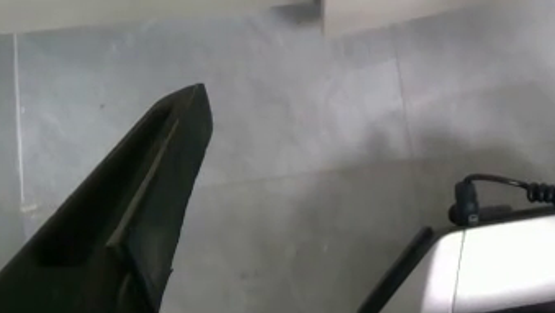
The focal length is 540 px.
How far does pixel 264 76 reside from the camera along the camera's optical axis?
78.9 centimetres

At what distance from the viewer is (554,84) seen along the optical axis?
766mm

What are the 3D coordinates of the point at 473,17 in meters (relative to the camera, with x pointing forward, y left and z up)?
(0.781, -0.303, 0.216)

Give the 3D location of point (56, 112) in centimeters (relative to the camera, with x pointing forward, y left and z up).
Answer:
(79.5, 29.7, 6.3)

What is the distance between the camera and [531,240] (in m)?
0.52

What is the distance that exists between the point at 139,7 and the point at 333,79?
0.28 meters

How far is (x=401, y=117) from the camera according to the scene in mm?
776

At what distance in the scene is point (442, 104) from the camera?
0.77m

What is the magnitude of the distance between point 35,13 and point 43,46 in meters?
0.16

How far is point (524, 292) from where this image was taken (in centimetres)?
52.9

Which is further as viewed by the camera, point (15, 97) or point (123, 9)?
point (15, 97)

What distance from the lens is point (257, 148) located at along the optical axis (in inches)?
30.85

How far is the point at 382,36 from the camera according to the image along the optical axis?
788 mm

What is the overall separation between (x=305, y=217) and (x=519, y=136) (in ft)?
1.13

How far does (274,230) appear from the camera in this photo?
2.543 ft

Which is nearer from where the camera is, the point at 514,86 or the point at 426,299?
the point at 426,299

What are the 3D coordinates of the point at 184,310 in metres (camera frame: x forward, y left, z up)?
(0.776, 0.122, -0.209)

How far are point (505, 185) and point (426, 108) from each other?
0.770 ft

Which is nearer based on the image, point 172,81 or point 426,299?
point 426,299

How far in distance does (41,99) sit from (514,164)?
2.231 ft

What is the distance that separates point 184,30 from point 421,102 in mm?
362
